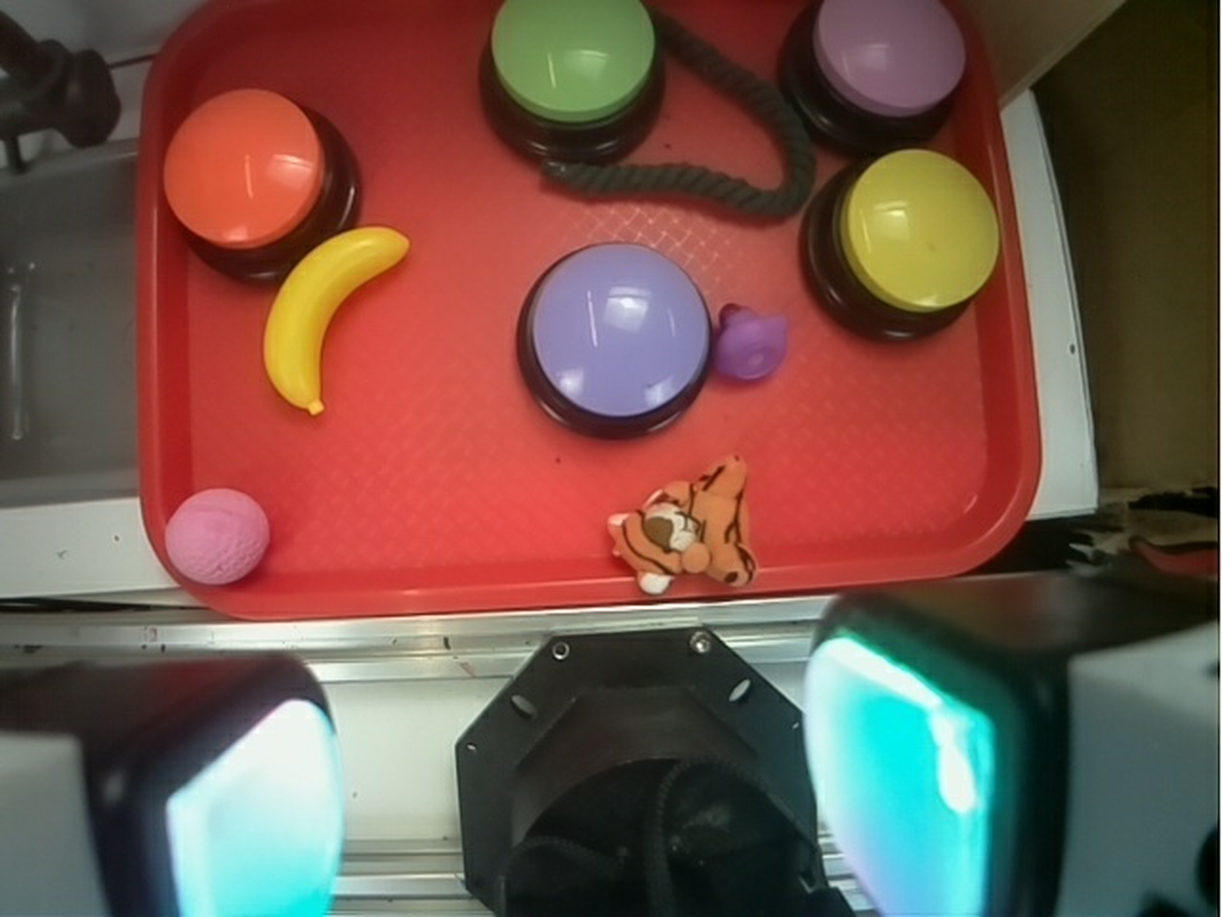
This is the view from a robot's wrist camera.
<question>Please compute the straight-line distance between the dimpled pink ball near column 216, row 537 and the pink button near column 888, row 54. In meters, please.</question>
<answer>0.368 m</answer>
<question>Range to the red tray (meters)?</question>
<answer>0.291 m</answer>
<question>Can you estimate how wide the dimpled pink ball actually is (meters)?</question>
<answer>0.043 m</answer>
